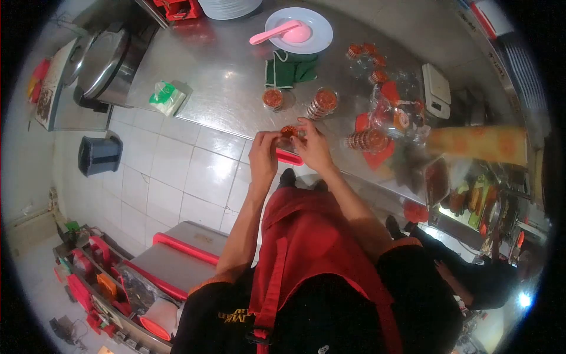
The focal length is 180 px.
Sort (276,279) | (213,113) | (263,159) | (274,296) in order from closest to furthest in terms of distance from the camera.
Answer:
(274,296) < (276,279) < (263,159) < (213,113)

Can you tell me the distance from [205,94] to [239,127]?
0.553 feet

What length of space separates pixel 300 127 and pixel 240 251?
0.368m

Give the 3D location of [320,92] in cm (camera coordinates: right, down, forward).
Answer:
(9.6, -19.7, 38.1)

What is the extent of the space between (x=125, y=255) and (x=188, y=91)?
1802 mm

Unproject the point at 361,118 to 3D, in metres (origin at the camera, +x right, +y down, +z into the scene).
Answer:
(0.260, -0.188, 0.513)

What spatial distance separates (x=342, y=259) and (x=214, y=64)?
652mm

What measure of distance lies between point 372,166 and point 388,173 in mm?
70

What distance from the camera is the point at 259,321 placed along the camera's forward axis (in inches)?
7.08

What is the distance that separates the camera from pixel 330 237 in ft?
1.110

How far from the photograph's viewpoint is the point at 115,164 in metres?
1.338

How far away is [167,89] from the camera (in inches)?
16.78

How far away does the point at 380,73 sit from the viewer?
0.479 meters

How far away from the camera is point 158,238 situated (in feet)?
3.386

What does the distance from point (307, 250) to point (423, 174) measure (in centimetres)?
47.0

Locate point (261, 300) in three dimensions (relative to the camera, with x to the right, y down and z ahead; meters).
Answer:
(-0.026, 0.178, 0.220)

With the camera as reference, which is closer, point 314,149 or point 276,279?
point 276,279

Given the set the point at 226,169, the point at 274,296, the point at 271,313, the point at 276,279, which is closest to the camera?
the point at 271,313

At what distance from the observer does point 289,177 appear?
1371 millimetres

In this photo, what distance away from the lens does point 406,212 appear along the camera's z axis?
125.1 cm

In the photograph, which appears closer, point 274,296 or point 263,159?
point 274,296

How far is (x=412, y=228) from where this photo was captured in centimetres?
150.4

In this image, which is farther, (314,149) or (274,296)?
(314,149)
